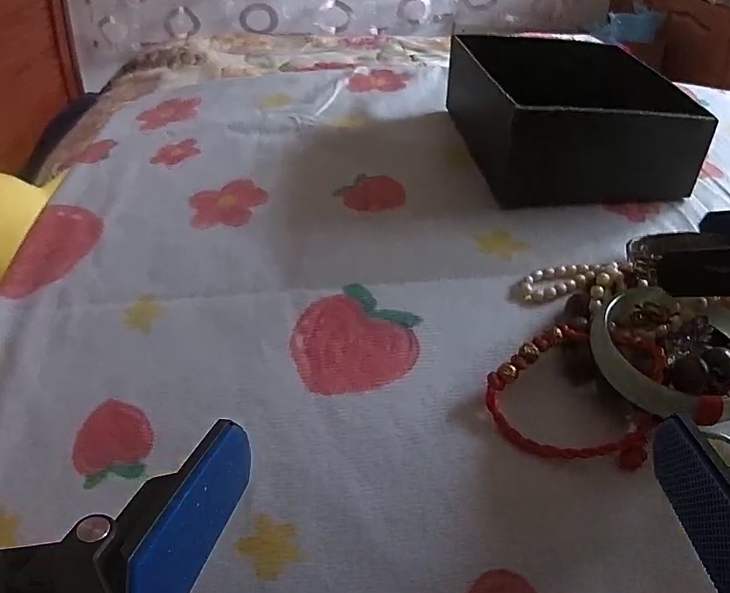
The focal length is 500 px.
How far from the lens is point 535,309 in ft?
0.651

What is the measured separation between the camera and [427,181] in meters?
0.267

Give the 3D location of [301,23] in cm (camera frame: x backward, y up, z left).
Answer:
(-186.6, 112.1, 30.5)

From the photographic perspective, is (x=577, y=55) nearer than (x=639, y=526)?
No

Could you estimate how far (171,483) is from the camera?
0.087 meters

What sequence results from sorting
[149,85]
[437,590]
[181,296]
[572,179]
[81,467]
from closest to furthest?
[437,590] → [81,467] → [181,296] → [572,179] → [149,85]

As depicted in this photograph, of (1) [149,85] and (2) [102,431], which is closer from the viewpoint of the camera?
(2) [102,431]

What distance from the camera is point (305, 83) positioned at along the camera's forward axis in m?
0.374

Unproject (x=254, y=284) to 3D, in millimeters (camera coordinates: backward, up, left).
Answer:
(-215, 5, 48)

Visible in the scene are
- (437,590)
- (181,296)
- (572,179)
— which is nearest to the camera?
(437,590)

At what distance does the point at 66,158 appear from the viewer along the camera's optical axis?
30.94 inches

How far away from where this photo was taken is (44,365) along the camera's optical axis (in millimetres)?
186

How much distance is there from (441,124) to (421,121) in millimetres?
14

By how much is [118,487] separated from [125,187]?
19.4cm

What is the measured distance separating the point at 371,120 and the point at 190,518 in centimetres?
28.8

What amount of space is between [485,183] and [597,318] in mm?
122

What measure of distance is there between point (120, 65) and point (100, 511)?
2240 millimetres

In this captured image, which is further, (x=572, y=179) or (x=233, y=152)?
(x=233, y=152)

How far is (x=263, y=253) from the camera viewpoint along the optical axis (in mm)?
229

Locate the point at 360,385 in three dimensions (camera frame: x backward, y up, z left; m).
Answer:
(-0.177, -0.031, 0.002)

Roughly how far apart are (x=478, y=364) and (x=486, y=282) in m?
0.045

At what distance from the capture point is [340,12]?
72.86 inches

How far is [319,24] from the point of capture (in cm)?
187.5
